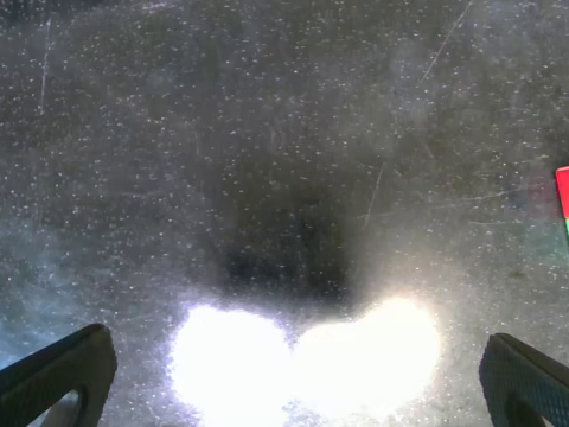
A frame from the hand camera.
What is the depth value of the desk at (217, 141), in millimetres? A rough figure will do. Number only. 194
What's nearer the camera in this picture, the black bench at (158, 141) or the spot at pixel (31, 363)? spot at pixel (31, 363)
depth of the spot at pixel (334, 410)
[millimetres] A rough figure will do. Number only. 195
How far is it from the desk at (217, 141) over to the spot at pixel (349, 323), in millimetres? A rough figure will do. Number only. 112
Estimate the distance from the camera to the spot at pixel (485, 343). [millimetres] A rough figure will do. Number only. 192
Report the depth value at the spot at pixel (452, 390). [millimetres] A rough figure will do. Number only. 194
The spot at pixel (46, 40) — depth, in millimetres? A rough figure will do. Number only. 194
